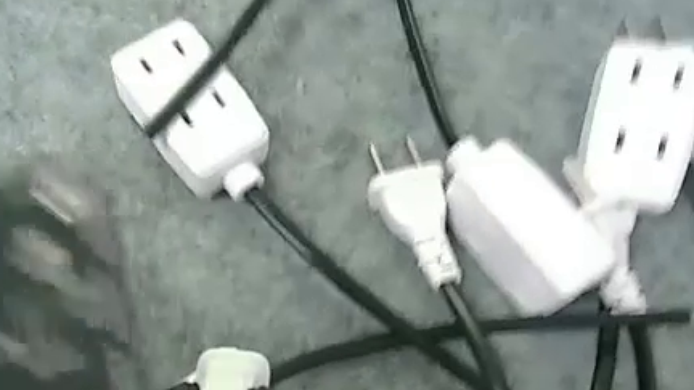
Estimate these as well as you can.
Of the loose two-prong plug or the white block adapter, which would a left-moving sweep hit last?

the loose two-prong plug

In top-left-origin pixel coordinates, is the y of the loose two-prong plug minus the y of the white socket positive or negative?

positive

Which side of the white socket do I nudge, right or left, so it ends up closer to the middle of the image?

left

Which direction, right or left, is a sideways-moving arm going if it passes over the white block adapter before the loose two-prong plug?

left

